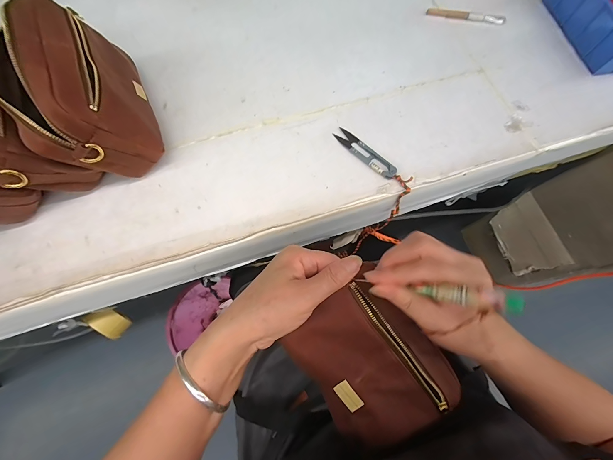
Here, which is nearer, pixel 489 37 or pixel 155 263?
pixel 155 263

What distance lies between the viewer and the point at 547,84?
43.1 cm

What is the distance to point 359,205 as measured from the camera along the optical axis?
1.166ft

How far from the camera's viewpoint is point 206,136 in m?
0.389

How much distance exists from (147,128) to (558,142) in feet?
1.771

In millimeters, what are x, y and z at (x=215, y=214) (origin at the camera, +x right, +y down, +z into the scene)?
(-113, -20, 348)

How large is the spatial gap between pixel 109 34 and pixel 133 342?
1192 mm

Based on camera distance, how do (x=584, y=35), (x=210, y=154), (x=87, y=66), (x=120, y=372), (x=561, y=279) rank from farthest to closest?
(x=120, y=372), (x=561, y=279), (x=584, y=35), (x=210, y=154), (x=87, y=66)

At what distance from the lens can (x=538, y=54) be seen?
44.3cm

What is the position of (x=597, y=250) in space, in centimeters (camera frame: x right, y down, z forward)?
(67.7, 4.7, 64.8)

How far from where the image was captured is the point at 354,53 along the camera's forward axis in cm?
45.0

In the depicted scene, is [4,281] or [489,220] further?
[489,220]

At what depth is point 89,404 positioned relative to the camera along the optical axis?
1.152 m

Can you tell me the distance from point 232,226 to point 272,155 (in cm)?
11.4

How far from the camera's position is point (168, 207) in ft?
1.158

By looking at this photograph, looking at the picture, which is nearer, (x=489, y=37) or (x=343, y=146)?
(x=343, y=146)

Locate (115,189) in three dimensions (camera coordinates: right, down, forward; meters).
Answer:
(-0.249, -0.053, 0.364)

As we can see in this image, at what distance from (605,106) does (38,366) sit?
1746 mm

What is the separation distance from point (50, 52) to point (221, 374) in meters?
0.343

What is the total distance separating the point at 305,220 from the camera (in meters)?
0.347

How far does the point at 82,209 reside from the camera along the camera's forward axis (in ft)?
1.162

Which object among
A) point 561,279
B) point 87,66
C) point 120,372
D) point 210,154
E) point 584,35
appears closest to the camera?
point 87,66

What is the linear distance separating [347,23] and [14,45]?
444 mm
